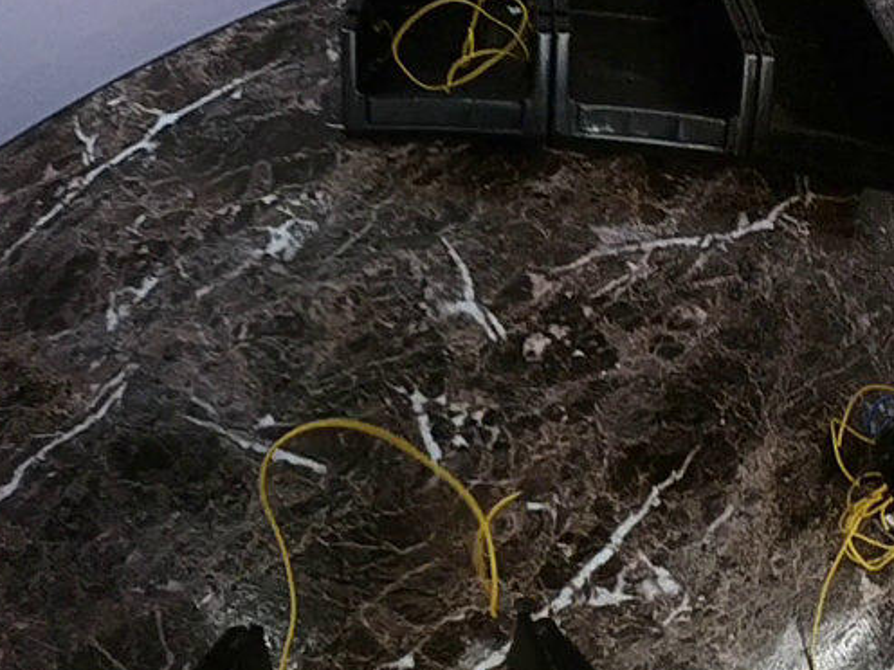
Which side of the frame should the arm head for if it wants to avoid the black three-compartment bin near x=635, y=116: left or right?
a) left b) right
a) left
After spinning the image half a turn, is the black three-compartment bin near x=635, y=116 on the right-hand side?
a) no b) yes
a) no
